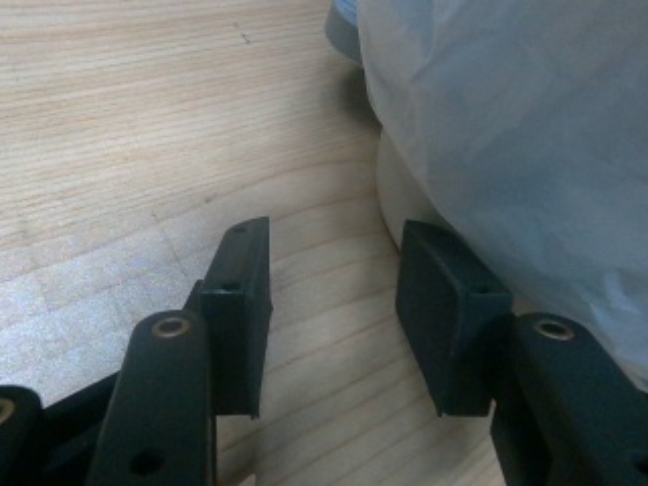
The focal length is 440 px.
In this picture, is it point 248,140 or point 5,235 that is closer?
point 5,235

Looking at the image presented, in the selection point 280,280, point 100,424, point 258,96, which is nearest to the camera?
point 100,424

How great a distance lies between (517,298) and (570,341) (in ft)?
0.055

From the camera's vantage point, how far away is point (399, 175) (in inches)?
4.04

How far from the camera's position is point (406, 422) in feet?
0.347

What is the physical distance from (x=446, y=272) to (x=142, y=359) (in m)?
0.053

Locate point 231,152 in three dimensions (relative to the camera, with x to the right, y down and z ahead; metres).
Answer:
(-0.028, -0.027, 0.131)

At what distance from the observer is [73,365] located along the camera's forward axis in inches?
3.67

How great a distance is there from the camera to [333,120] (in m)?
0.147

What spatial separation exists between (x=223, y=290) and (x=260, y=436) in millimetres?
43

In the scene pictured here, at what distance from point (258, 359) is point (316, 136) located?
0.084m

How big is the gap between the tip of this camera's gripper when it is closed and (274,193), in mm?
31

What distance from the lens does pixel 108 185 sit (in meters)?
0.116

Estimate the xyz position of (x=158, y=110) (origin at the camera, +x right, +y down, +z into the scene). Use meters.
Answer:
(-0.051, -0.041, 0.132)

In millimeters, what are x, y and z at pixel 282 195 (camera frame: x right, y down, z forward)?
(-12, -14, 128)

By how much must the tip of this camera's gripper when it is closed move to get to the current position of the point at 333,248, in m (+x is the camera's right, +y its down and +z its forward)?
(0.000, -0.006, 0.010)

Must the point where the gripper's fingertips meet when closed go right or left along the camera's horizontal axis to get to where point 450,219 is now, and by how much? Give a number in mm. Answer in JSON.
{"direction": "right", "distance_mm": 22}

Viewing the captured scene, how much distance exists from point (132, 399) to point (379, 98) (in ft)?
0.227

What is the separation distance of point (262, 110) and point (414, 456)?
10.9 cm

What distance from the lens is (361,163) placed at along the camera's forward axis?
5.57 inches

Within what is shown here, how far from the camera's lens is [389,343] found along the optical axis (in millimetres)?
115

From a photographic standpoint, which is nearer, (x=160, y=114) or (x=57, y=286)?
(x=57, y=286)

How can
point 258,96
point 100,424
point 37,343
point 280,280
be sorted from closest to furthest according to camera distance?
1. point 100,424
2. point 37,343
3. point 280,280
4. point 258,96

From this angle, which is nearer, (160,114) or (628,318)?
(628,318)

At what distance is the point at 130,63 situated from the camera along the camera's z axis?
0.138 m

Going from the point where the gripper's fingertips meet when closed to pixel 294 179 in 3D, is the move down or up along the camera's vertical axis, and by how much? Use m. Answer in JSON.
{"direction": "up", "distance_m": 0.027}

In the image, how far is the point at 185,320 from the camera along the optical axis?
0.228 ft
